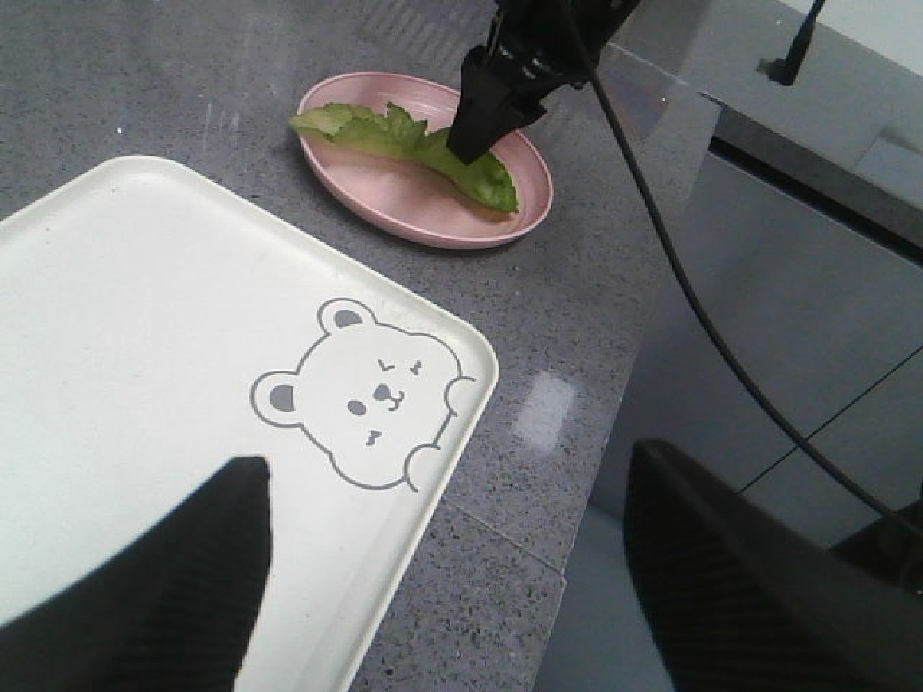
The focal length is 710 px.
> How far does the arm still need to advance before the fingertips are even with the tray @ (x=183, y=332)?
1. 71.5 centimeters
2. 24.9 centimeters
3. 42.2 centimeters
2. 24.9 centimeters
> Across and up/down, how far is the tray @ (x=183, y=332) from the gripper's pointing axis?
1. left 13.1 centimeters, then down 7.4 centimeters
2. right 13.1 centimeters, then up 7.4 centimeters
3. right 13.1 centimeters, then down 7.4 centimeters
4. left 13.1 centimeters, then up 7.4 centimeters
1. left 13.1 centimeters, then down 7.4 centimeters
